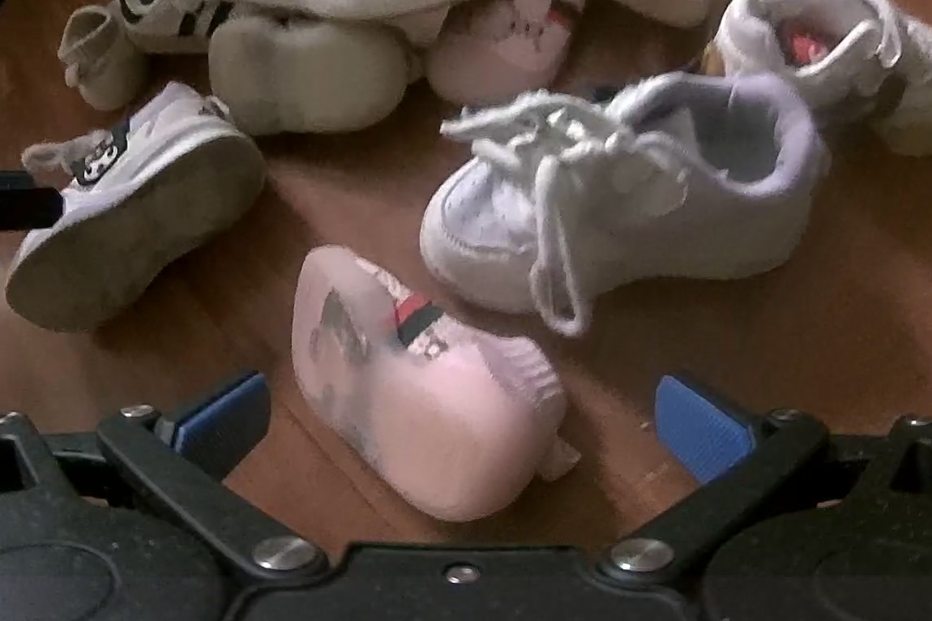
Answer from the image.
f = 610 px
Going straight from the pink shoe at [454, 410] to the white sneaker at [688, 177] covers 111 mm.
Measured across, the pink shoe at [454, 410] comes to 64 mm.
